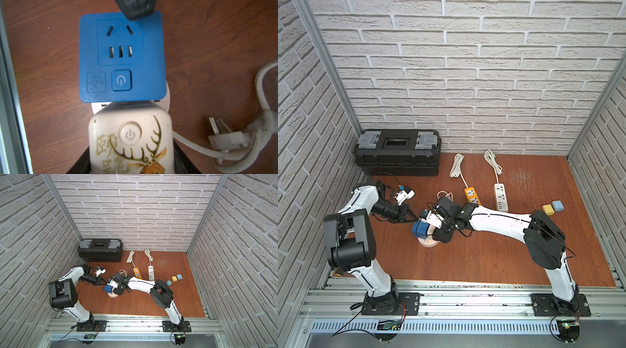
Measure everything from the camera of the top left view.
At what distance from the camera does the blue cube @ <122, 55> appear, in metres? 0.072 metres
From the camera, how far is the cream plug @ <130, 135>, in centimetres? 5.9 centimetres
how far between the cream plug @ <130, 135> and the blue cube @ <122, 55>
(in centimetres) 5.1 centimetres
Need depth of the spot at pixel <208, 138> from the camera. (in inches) 5.6 inches
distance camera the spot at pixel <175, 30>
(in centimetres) 14.9 centimetres
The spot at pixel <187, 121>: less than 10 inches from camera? yes
